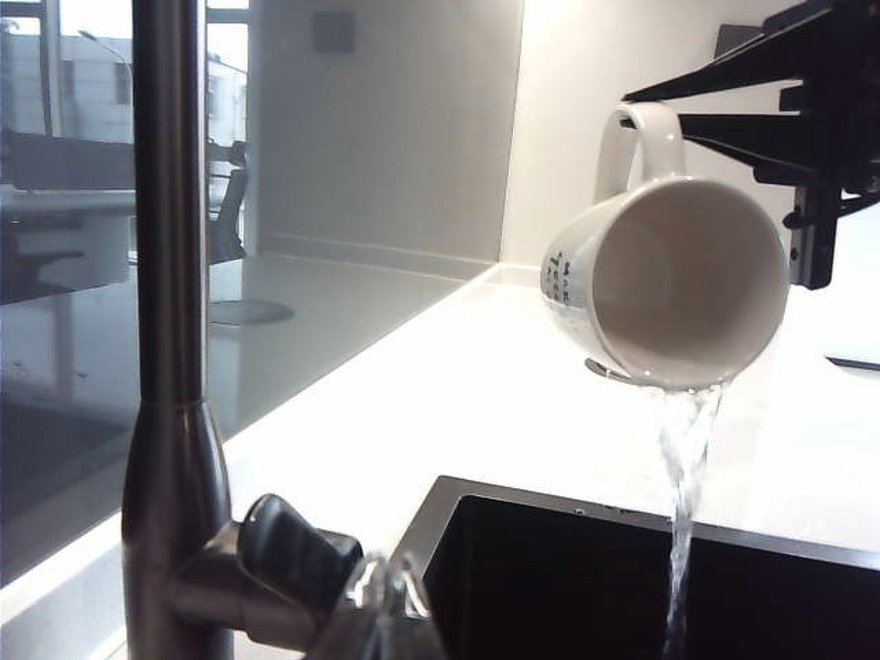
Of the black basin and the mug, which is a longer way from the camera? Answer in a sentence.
In this photo, of the black basin and the mug, the more distant one is the black basin.
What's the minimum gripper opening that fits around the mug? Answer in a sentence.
To fit around the mug, the fingers should spread 9.4 cm.
